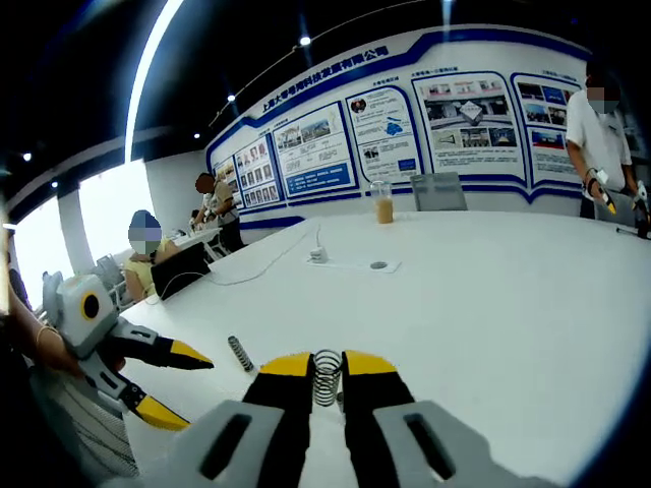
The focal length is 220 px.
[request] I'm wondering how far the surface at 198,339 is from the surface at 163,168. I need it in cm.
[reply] 485.4 centimetres.
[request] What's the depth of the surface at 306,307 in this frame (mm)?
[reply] 386 millimetres.
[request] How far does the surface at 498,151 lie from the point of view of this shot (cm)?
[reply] 130.9 centimetres.
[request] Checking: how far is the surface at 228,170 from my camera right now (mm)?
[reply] 3680 millimetres.
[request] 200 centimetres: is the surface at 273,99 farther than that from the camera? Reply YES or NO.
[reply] YES.
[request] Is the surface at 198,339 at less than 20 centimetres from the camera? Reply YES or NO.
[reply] NO.
